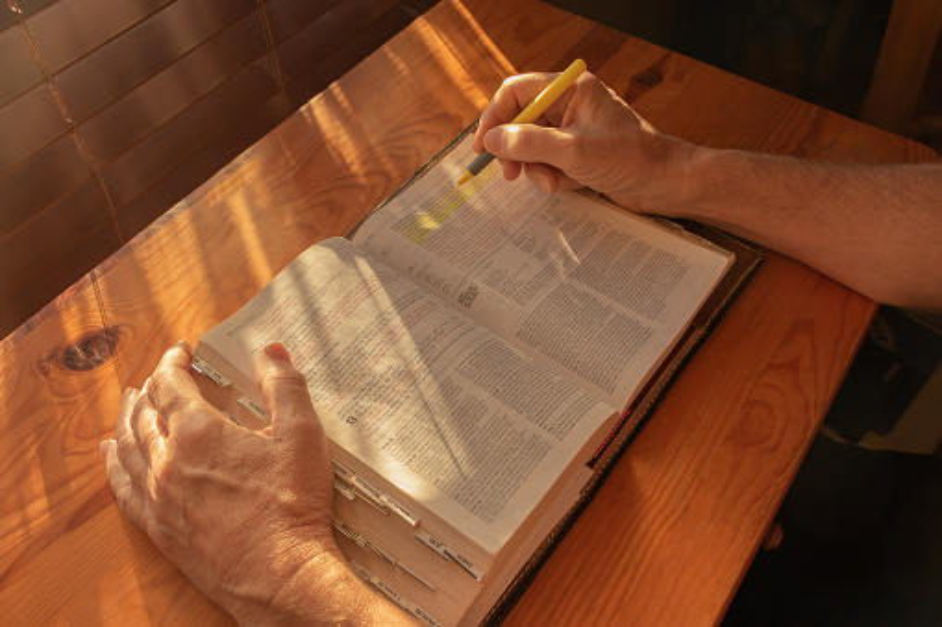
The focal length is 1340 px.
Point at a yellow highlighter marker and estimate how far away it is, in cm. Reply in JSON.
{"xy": [530, 113], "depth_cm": 90.0}
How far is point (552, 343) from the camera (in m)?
0.826
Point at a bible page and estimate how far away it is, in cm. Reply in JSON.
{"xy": [417, 387], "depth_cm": 79.6}
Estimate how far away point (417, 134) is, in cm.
99.0
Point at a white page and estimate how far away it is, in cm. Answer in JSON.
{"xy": [550, 272], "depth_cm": 86.3}
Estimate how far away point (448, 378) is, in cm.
79.9
